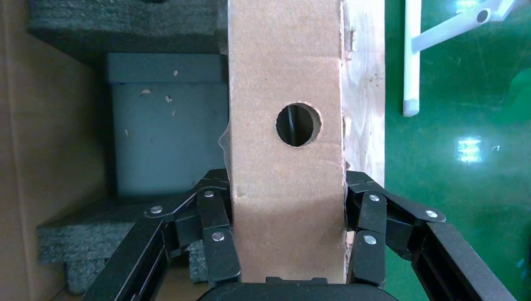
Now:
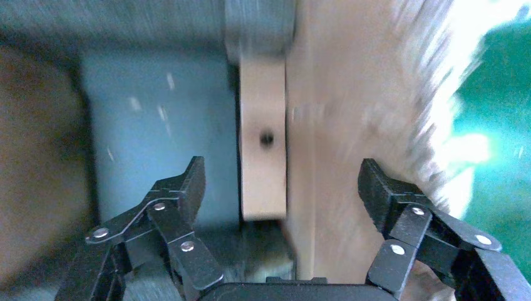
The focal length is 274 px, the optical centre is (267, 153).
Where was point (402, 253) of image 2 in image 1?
on the gripper
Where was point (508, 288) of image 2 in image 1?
on the gripper
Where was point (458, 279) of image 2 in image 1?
on the gripper
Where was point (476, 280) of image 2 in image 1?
on the gripper
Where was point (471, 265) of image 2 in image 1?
on the gripper
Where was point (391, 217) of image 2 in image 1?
on the gripper
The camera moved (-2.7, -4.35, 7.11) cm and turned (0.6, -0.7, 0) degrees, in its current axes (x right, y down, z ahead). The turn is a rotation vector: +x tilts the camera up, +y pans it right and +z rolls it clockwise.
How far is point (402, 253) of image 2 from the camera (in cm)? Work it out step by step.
In image 1: it moves with the camera, so can't triangulate
Estimated depth ≈ 8.4 cm
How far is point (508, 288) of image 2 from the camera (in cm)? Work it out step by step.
In image 1: it moves with the camera, so can't triangulate
Estimated depth ≈ 7.6 cm
